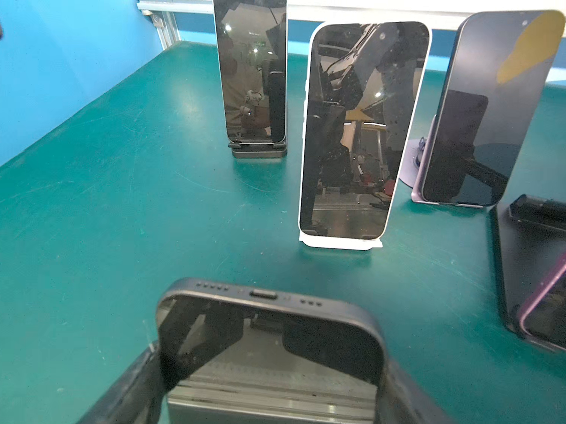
Query: How far above or below the gripper's pointing line is the phone at (506, 43) in the wrist camera image? No need to be exact.
Result: 106 mm up
Query: What is the depth gap between the gripper fingertips and the phone at (506, 43), along the approach direction only? No need to be exact.
Result: 169 mm
Query: How far sideways must you move the gripper to be aligned with the phone at (506, 43)? No need to be exact.
Result: 201 mm to the right
